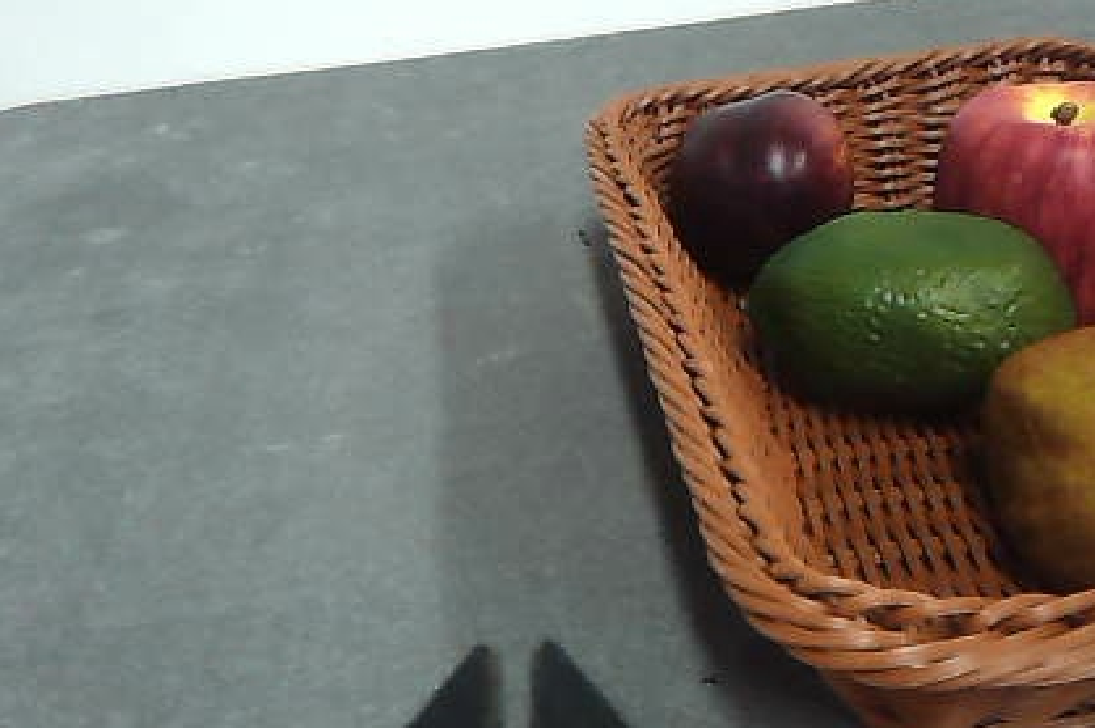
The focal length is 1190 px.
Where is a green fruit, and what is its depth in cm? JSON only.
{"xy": [884, 312], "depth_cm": 30.7}
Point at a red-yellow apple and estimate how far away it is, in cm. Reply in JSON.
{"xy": [1083, 163], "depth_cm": 32.6}
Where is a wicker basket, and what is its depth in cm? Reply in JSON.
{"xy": [844, 522], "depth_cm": 30.0}
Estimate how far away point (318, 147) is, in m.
0.60
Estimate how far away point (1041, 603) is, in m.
0.20
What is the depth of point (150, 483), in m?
0.36
